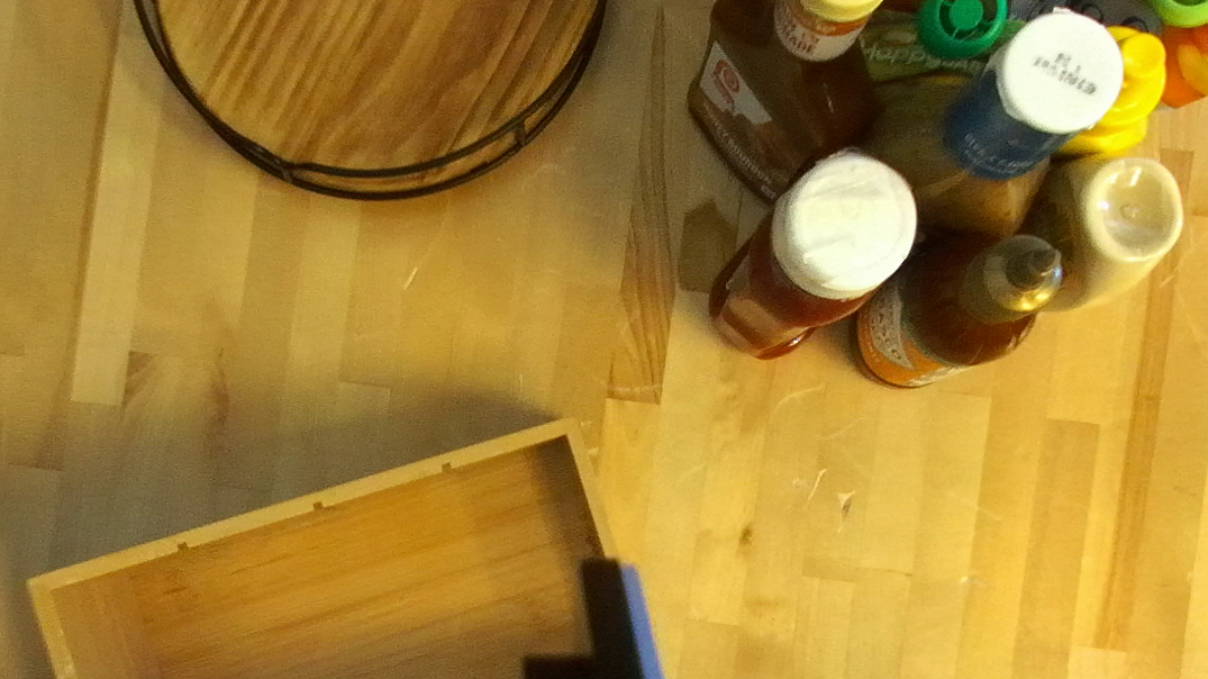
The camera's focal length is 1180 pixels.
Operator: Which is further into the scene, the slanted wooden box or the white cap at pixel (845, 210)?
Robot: the slanted wooden box
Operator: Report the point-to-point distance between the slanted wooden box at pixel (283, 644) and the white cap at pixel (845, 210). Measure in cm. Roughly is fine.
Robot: about 34cm
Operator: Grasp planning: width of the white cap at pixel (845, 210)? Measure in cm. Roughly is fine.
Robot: about 6cm
